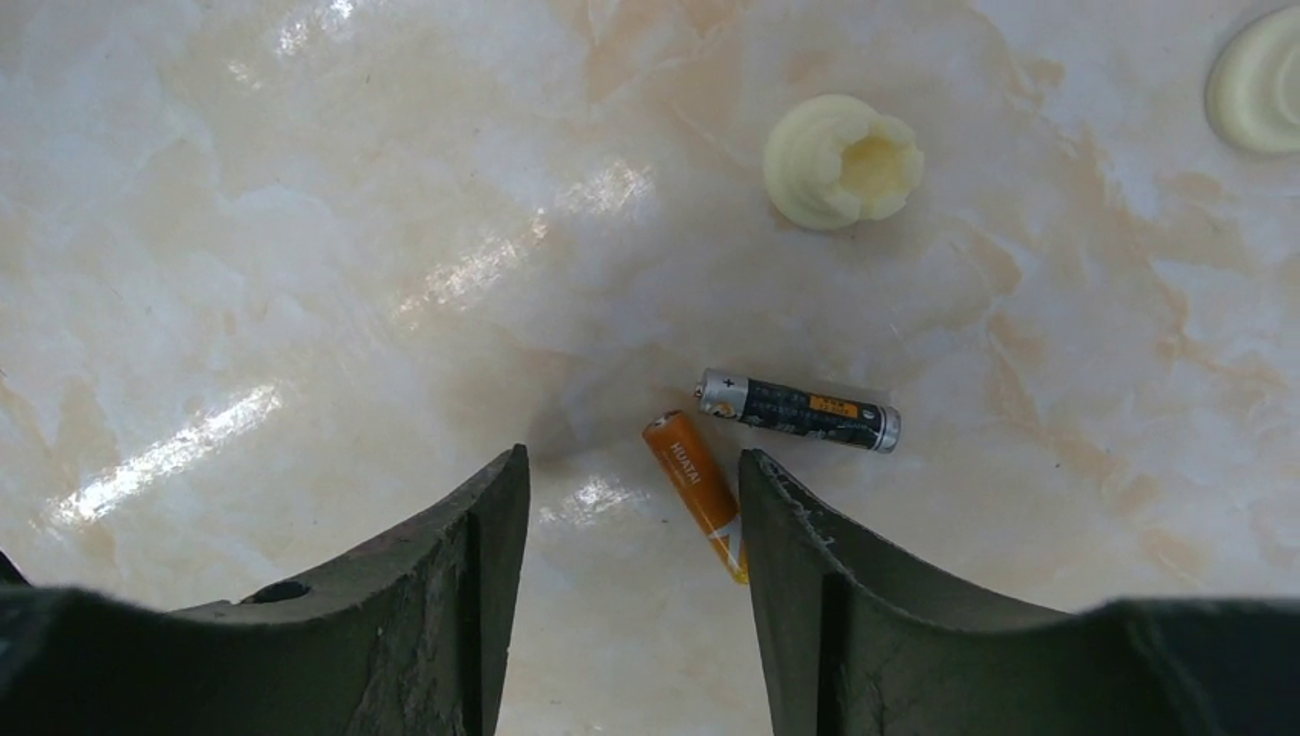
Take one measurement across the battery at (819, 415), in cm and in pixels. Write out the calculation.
Physical span: about 4.4 cm
Endpoints: (696, 389), (899, 433)
Span in pixels = sqrt((899 - 696)^2 + (433 - 389)^2) = 208 px
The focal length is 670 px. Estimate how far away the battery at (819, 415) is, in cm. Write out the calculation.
Depth = focal length * physical span / span in pixels = 670 * 4.4 / 208 = 14.2 cm
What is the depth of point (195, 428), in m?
0.16
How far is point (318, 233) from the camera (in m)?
0.14
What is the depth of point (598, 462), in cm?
15.3
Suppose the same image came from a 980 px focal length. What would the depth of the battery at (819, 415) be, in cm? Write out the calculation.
Depth = focal length * physical span / span in pixels = 980 * 4.4 / 208 = 20.7 cm
